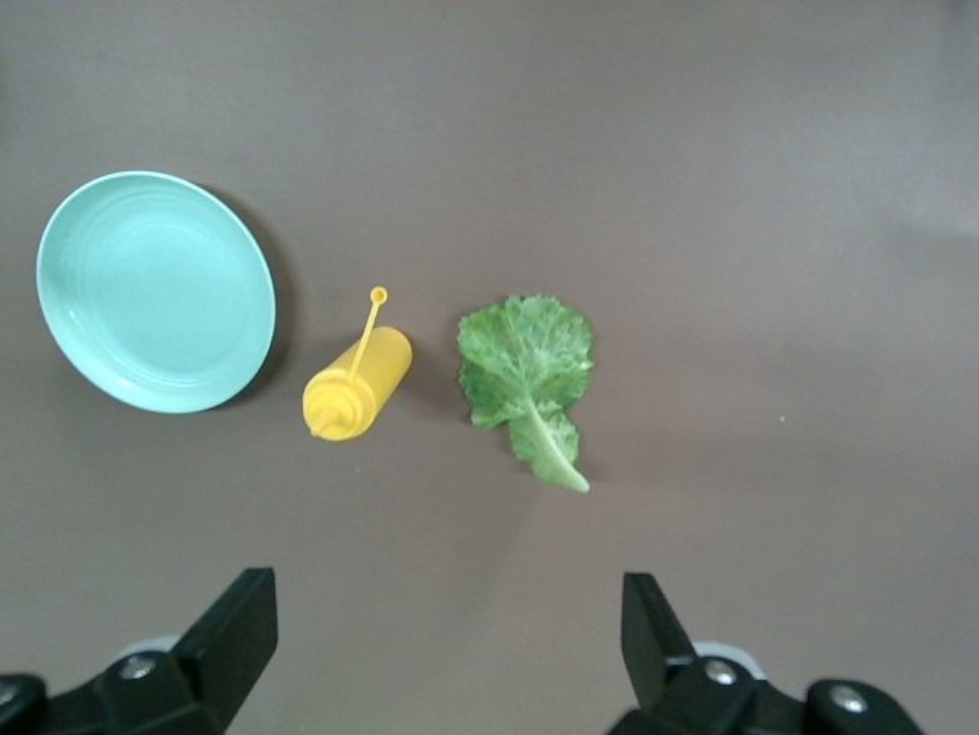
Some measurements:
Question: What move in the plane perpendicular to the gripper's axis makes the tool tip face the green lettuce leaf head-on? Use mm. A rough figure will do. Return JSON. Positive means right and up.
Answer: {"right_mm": 40, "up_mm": 39}

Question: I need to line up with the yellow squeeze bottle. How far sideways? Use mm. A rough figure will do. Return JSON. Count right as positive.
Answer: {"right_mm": -79}

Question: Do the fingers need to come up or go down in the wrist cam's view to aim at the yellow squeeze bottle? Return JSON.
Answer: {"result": "up"}

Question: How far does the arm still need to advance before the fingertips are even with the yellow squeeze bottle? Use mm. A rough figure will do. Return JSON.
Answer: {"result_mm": 206}

